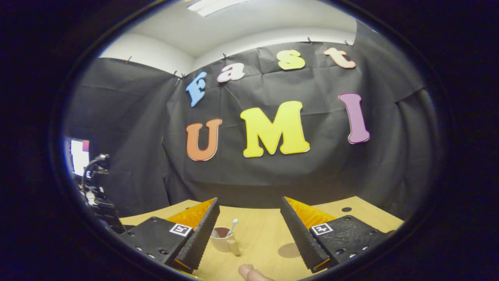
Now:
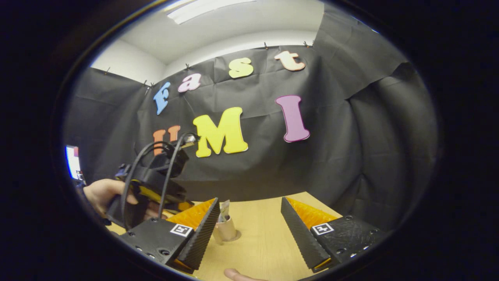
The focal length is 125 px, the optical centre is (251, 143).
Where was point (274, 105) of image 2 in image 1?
[335, 102]
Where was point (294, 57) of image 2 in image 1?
[343, 55]
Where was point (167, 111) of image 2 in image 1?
[205, 102]
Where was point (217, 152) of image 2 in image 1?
[272, 152]
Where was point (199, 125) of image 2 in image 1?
[249, 120]
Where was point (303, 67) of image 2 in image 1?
[354, 66]
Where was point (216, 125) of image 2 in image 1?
[271, 120]
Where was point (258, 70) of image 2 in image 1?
[310, 63]
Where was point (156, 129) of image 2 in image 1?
[190, 122]
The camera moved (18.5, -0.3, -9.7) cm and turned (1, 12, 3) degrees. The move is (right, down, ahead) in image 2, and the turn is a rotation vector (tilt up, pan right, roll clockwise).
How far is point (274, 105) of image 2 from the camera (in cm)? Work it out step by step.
Match in image 1: (335, 102)
Lens distortion: too large to triangulate
Depth ≈ 71.6 cm
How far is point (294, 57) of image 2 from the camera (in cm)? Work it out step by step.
Match in image 1: (343, 55)
Lens distortion: too large to triangulate
Depth ≈ 78.9 cm
